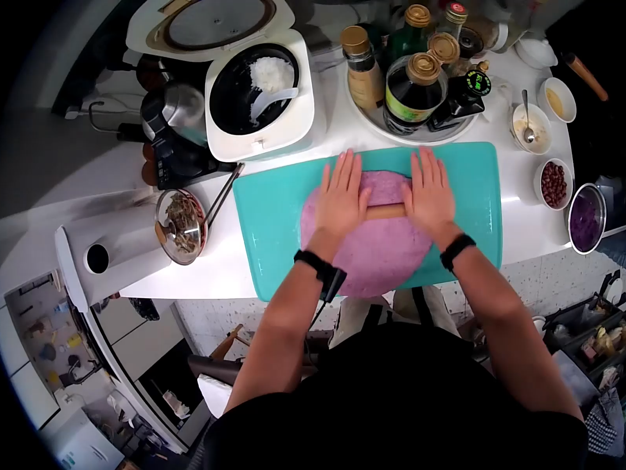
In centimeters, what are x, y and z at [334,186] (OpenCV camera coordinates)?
(4.0, -9.2, 44.5)

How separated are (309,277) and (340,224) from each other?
11.9 cm

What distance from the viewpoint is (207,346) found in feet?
6.749

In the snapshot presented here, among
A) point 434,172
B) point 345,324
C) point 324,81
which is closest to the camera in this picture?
point 434,172

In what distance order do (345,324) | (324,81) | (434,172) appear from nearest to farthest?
(434,172) < (324,81) < (345,324)

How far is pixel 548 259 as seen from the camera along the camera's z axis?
1.083 metres

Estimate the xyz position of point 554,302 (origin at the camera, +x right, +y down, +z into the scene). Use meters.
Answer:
(1.965, 0.580, 1.166)

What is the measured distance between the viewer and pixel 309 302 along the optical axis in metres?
0.367

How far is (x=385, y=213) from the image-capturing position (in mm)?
478

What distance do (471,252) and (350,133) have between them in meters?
0.335

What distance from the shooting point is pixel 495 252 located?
431 mm

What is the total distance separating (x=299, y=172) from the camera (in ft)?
1.688

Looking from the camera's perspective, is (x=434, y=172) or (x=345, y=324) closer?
(x=434, y=172)

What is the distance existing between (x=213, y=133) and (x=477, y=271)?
515 millimetres

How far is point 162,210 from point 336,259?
536mm

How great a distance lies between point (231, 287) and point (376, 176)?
1676mm

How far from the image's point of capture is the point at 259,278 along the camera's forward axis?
1.960 ft

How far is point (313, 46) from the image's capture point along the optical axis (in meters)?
0.443

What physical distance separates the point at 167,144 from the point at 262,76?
0.221 meters

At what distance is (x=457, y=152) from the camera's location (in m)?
0.396

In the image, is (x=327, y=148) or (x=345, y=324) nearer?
(x=327, y=148)

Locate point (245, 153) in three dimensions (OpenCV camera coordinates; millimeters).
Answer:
(-118, -135, 380)
